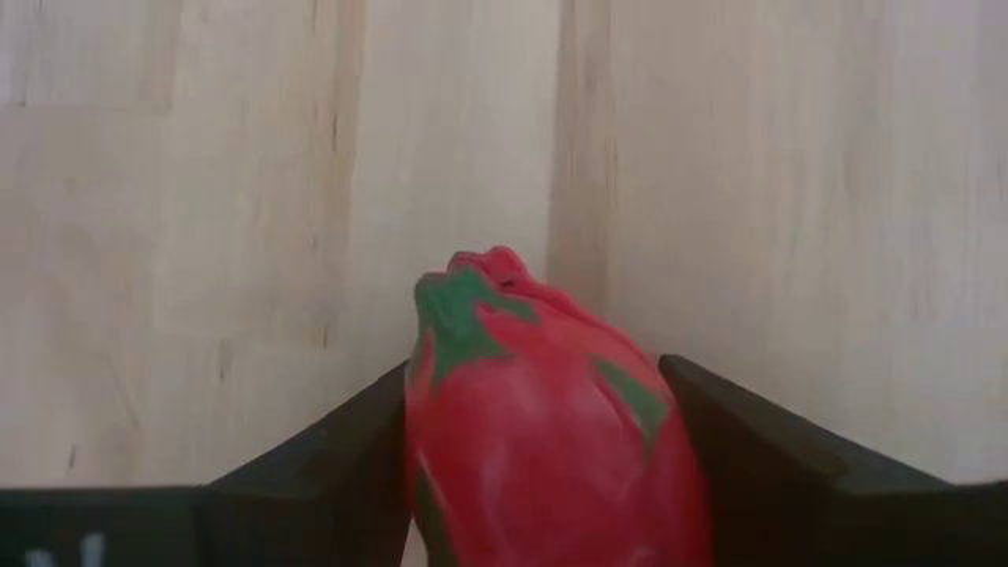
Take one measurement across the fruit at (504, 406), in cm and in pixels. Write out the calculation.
Actual size ~ 4.5 cm
Opposite edges: (407, 406), (678, 406)
Size in pixels = 678 - 407 = 271 px
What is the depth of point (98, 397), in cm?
10.8
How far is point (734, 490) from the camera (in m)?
0.08
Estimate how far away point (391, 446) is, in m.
0.08
